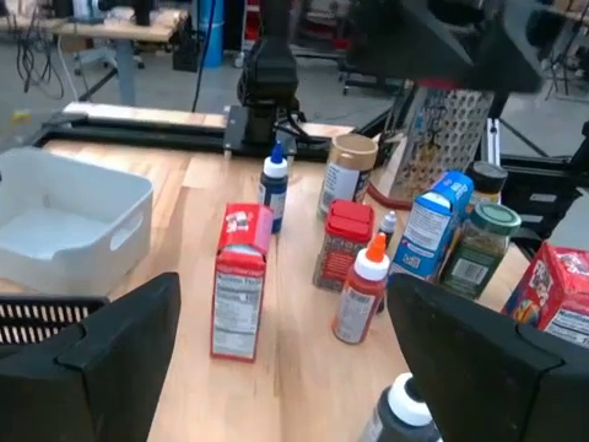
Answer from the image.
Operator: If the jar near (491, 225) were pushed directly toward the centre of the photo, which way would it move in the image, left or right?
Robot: left
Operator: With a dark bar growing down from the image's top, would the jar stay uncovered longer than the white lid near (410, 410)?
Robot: no
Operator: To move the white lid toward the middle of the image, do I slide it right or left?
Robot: left
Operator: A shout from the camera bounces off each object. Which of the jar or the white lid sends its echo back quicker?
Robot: the white lid
